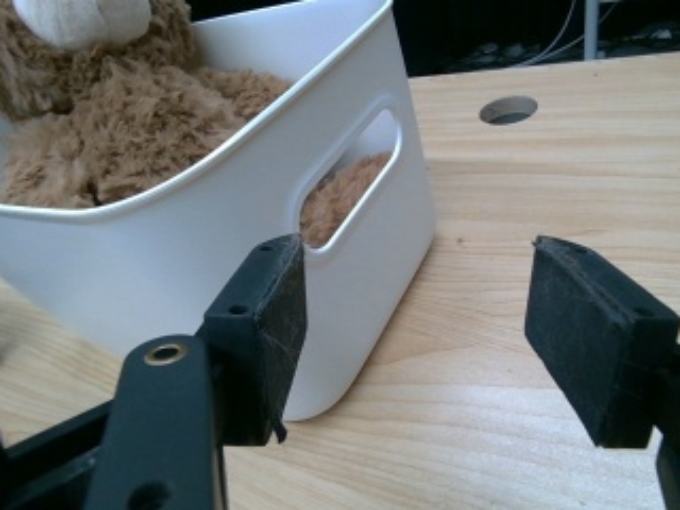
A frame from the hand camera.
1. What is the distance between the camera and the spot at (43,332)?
0.382 meters.
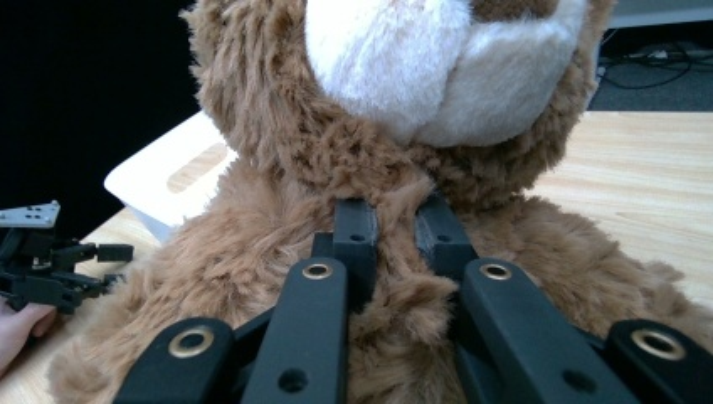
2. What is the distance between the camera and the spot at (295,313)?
0.061 meters.
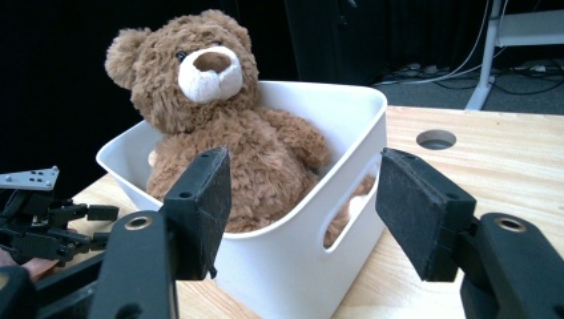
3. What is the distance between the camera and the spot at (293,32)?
1.463 meters.
